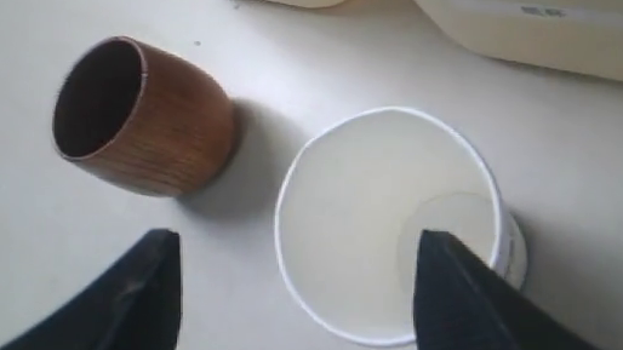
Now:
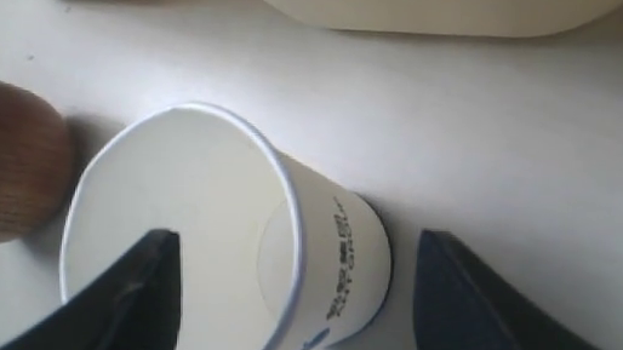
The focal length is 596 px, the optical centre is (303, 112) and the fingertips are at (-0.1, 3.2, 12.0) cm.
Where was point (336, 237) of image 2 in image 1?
[509, 236]
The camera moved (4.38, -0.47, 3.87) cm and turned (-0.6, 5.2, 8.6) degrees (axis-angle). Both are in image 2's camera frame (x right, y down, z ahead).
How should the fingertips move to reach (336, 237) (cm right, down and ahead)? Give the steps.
Match in image 1: (509, 236)
Lens distortion: small
Without the rotation = (509, 236) rotated by (0.6, -5.2, -8.6) degrees = (465, 199)
Shift in x = 465 - 336 = 129 px
Pixels from centre = 465 - 303 = 162 px
Depth = (focal length * move right - pixels from centre * move ahead) / shift = (596 * 4.38 - 162 * 3.87) / 129 = (2610.48 - 626.94) / 129 = 1983.54 / 129 = 15.4 cm
Right of the camera = (x - centre x) * depth / focal length = (336 - 303) * 15.4 / 596 = 0.9 cm
Down from the camera = (y - centre y) * depth / focal length = (237 - 112) * 15.4 / 596 = 3.2 cm
Offset = (right, down, depth) - fingertips = (0.9, 3.2, 15.4) - (-0.1, 3.2, 12.0) = (1.0, 0.0, 3.4) cm
Between the fingers? no
